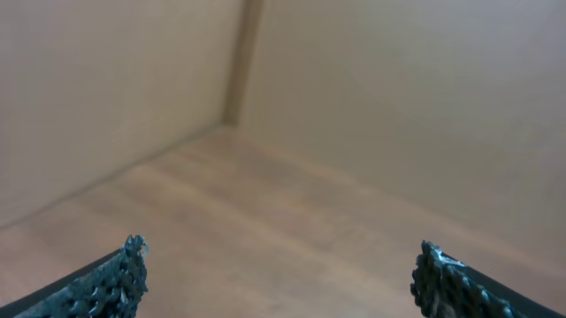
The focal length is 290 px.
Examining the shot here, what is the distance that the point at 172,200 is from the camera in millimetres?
633

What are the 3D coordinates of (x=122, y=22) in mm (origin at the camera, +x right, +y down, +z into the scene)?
(-305, -259, 538)

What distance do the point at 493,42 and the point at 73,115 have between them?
91.3 centimetres

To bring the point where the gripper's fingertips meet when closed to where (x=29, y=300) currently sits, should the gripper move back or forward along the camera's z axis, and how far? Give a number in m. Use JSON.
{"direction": "back", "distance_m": 0.036}

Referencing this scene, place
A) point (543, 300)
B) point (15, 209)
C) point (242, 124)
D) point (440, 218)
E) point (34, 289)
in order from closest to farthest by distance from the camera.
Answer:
point (34, 289)
point (15, 209)
point (543, 300)
point (440, 218)
point (242, 124)

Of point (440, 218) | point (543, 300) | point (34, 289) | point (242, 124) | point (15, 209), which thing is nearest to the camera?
point (34, 289)

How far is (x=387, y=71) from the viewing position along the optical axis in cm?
78.0

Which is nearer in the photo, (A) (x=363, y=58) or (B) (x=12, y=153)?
(B) (x=12, y=153)

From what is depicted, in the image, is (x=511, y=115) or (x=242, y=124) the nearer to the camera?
(x=511, y=115)

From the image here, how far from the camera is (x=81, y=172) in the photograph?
0.585 m

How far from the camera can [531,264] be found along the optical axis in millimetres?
746

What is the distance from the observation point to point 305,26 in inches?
32.19

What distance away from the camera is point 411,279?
602 mm

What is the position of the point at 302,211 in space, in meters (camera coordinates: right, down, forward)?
(0.045, 0.128, 0.710)

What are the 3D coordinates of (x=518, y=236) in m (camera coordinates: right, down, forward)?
(0.662, 0.216, 0.801)

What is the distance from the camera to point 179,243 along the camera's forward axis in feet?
1.771

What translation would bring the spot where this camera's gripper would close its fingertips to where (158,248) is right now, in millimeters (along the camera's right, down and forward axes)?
(-226, 128, 424)

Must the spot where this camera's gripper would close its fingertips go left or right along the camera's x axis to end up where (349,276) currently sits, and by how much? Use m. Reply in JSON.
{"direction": "right", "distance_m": 0.132}

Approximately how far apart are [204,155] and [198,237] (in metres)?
0.308

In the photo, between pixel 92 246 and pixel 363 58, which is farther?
pixel 363 58

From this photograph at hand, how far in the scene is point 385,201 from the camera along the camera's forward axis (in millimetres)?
838

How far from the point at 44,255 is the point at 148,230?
0.511 ft

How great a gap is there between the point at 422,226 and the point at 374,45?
50.7 cm

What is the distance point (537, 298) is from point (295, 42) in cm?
87.2

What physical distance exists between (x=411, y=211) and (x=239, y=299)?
1.890ft

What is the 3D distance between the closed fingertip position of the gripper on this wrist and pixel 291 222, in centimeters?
58.4

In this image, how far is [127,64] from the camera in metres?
0.584
